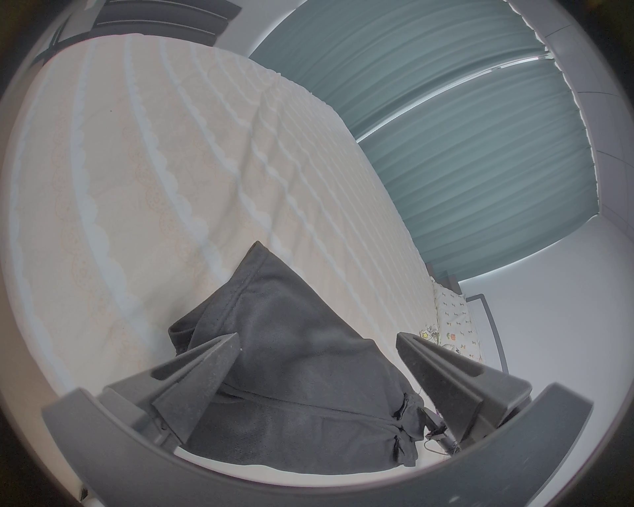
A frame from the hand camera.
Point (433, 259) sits 163.1 centimetres from the camera.
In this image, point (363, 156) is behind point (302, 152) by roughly 64.7 centimetres.
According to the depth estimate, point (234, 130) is 20.8 centimetres from the camera.
